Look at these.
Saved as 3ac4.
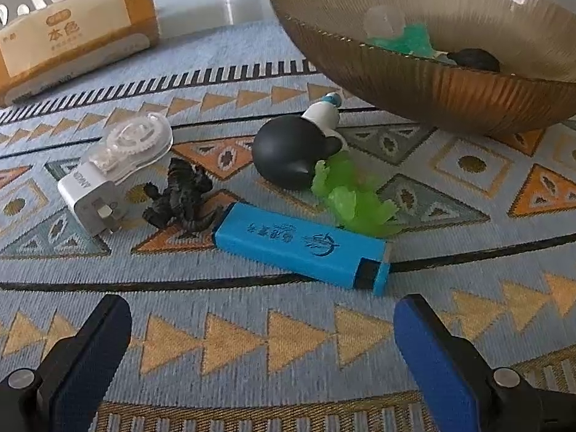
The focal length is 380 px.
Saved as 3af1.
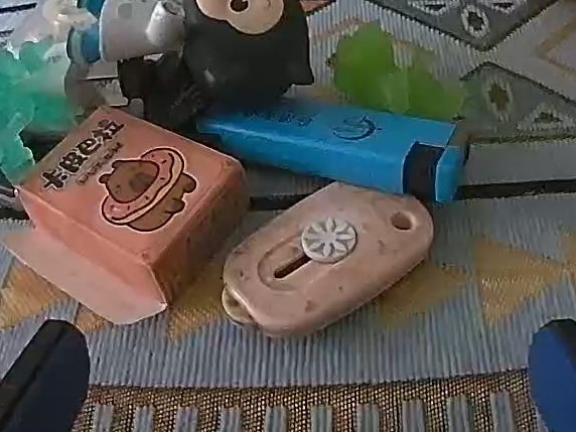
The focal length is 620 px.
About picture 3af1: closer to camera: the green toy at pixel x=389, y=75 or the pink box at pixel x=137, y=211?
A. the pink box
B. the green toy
A
